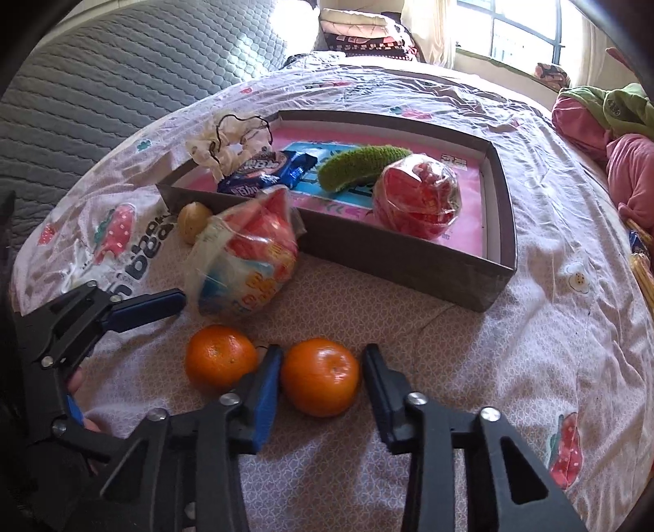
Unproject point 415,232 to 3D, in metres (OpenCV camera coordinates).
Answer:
(0.047, -0.028, 0.122)

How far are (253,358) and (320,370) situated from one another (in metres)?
0.039

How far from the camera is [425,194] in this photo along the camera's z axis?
112 millimetres

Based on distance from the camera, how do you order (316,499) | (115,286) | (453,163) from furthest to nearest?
(453,163), (115,286), (316,499)

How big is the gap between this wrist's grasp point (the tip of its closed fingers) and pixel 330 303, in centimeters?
2.9

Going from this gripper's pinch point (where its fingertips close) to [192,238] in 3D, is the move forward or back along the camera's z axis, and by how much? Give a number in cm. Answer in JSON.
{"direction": "forward", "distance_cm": 4.2}

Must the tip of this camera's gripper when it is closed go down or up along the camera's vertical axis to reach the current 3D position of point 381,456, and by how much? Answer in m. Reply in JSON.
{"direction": "down", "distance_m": 0.040}

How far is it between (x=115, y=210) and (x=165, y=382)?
0.253 meters

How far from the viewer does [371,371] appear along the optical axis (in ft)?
0.318

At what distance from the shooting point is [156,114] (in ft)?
1.707

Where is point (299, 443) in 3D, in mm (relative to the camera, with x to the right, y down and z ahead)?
(-12, 73, 100)

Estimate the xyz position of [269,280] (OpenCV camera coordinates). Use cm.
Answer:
(-2.6, -0.3, 11.6)

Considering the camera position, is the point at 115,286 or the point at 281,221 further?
the point at 115,286

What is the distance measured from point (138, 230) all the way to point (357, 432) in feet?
0.828

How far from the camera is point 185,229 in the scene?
0.166m

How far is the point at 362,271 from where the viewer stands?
0.500ft

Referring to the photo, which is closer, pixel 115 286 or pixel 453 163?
pixel 115 286

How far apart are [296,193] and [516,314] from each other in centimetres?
18.5

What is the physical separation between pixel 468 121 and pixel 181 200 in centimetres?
48.3

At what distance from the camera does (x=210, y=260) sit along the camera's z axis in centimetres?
10.5

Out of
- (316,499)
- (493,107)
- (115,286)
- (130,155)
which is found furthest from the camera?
(493,107)

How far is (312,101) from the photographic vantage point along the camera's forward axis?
1.302ft

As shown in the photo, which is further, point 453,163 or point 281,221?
point 453,163

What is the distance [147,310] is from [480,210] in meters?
0.254

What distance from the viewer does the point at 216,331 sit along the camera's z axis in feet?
0.384

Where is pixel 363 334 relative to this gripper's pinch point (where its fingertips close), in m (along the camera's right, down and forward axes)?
(0.020, -0.011, 0.000)

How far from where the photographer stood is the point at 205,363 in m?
0.105
